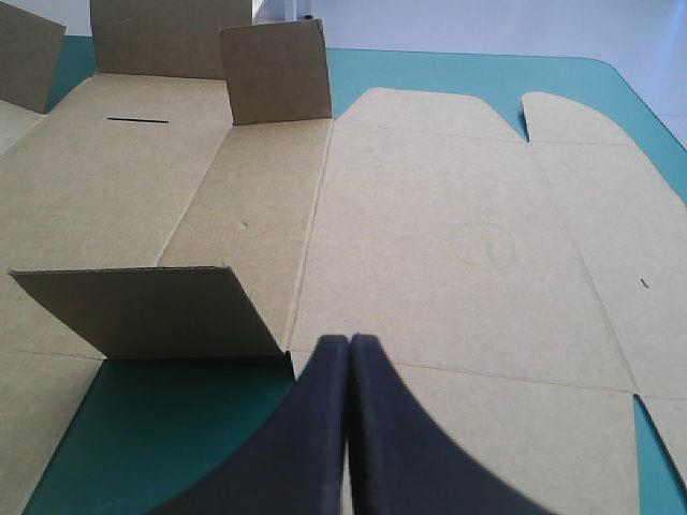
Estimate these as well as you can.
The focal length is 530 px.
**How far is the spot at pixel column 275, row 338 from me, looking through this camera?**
The depth is 29.8 centimetres.

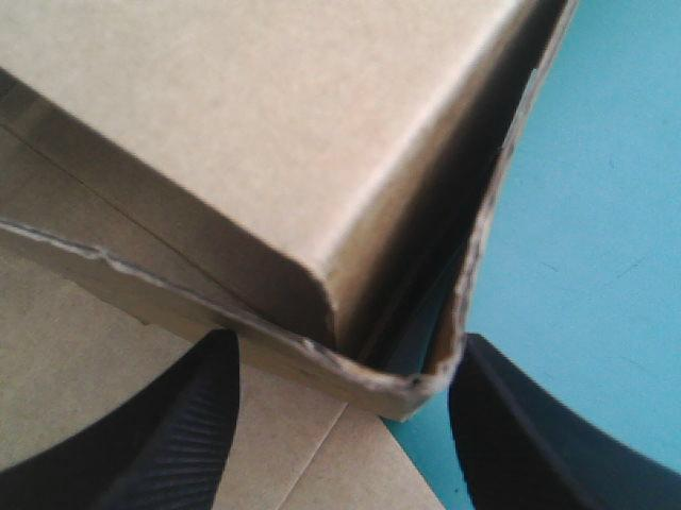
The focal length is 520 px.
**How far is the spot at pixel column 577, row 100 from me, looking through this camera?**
The depth is 27.8 centimetres.

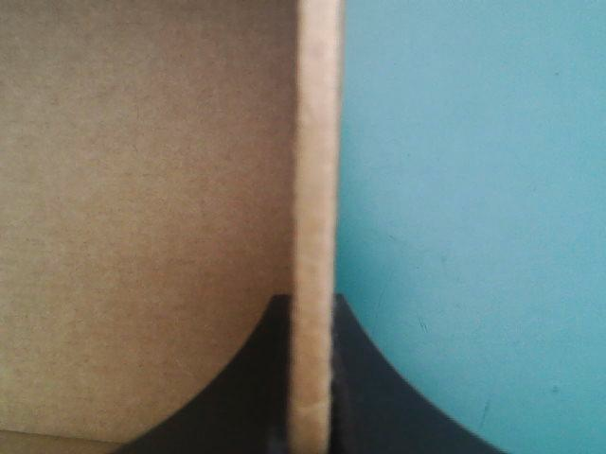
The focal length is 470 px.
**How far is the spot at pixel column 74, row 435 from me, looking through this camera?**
The depth is 16.0 centimetres.

